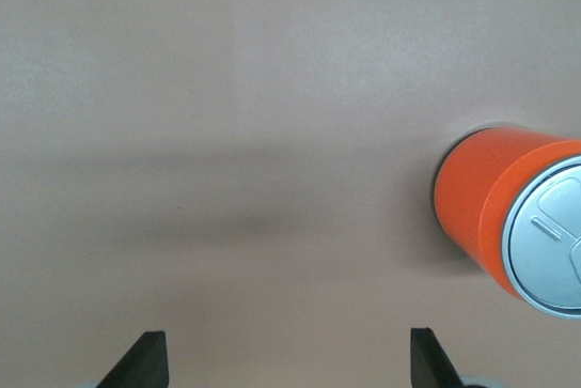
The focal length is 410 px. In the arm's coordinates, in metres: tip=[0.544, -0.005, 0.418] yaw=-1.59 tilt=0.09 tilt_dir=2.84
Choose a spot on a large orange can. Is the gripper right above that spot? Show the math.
Large orange can: pixel (529, 231)
Where the gripper would land: (312, 167)
Gap right in the image ≈ 0.207 m
Gap up in the image ≈ -0.032 m
Image right, in the arm's axes = (cos(yaw), sin(yaw)) = (cos(-1.59), sin(-1.59)) = (-0.019, -1.000)
Image up, in the arm's axes = (-sin(yaw), cos(yaw)) = (1.000, -0.019)
Move = gap right × image right + gap up × image up = 0.207 × (-0.019, -1.000) + (-0.032) × (1.000, -0.019) = (-0.036, -0.206) m
Goal = tip + move = (0.544, -0.005) + (-0.036, -0.206) = (0.508, -0.211) m
Length of the move = √((-0.036)² + (-0.206)²) = 0.209 m
Lined up (within 0.02 m)? 0.209 ≥ 0.02, so no
